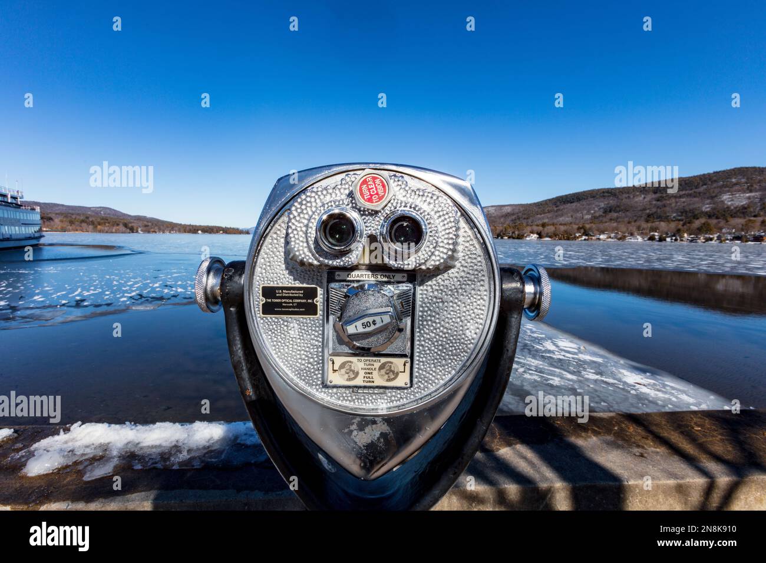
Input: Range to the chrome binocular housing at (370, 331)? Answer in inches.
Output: 16.4 inches
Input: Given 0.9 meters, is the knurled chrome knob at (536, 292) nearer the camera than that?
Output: yes
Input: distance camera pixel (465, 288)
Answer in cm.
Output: 44.4 centimeters
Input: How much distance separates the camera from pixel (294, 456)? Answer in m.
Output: 0.478 meters
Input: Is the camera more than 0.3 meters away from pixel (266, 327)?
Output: yes
